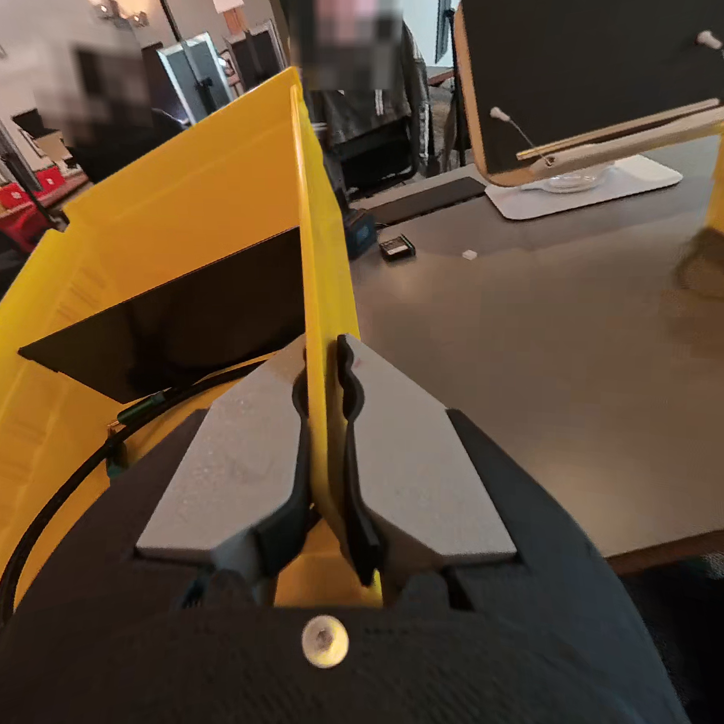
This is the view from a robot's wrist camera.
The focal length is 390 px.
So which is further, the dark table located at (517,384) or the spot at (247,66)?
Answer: My answer is the spot at (247,66).
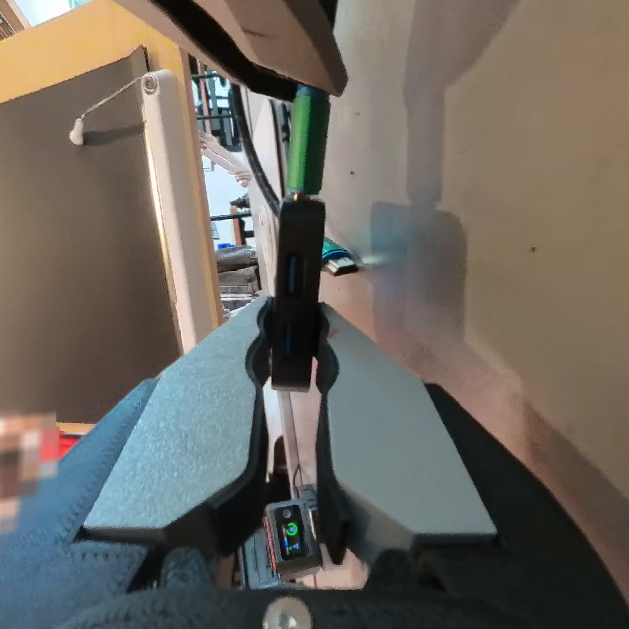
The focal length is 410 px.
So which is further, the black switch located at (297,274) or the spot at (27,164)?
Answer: My answer is the spot at (27,164).
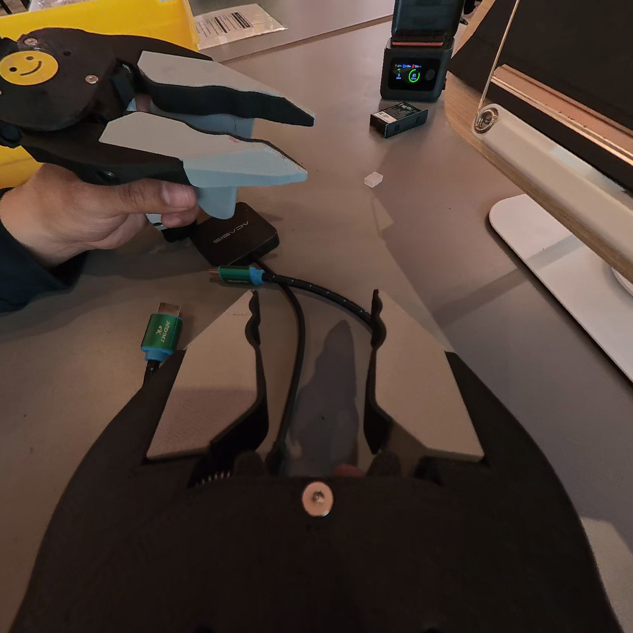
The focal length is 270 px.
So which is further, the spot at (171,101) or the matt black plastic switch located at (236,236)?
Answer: My answer is the matt black plastic switch located at (236,236).
